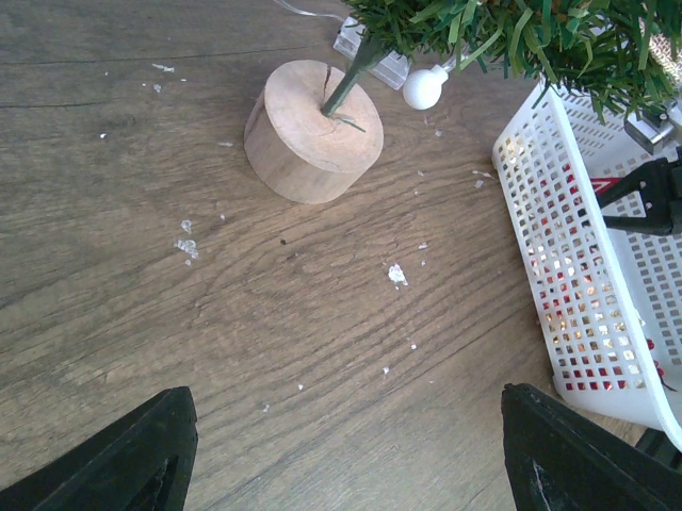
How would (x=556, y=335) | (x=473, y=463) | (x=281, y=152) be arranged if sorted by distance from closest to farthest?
1. (x=281, y=152)
2. (x=473, y=463)
3. (x=556, y=335)

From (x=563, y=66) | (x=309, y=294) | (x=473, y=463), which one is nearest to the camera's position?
(x=563, y=66)

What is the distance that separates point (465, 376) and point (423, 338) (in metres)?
0.050

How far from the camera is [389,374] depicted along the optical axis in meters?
0.308

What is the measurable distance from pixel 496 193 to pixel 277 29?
26.9 centimetres

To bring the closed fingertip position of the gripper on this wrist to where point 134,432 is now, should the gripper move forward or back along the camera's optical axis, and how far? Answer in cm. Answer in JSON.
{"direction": "back", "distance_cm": 2.5}

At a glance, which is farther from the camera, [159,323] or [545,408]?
[159,323]

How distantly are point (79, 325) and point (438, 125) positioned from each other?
14.30 inches

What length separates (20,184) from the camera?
23.4cm

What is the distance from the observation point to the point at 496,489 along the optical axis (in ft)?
1.053

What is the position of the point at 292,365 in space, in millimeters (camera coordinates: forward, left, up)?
(275, 35, -70)

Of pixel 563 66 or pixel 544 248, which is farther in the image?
pixel 544 248

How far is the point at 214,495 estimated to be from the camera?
23.0 centimetres

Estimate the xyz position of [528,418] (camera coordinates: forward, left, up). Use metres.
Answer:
(0.080, -0.035, -0.031)

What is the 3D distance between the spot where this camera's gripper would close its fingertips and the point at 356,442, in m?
0.204

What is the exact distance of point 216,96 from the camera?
316 millimetres

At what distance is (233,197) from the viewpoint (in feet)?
0.966

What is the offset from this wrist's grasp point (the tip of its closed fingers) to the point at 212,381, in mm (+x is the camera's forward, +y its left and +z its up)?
(153, 80, -38)

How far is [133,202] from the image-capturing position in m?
0.260

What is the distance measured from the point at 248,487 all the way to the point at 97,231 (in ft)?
0.570

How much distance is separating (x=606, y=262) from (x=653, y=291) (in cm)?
24.7

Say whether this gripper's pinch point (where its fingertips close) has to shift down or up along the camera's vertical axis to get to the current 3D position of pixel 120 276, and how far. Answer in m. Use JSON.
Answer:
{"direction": "up", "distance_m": 0.025}

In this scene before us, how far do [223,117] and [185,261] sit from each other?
11.8 cm

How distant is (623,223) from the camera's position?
399mm

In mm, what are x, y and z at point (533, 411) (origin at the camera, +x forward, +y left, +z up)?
(78, -35, -29)

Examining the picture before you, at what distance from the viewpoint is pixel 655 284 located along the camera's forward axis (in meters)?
0.491

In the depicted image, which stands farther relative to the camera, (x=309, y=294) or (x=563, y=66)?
(x=309, y=294)
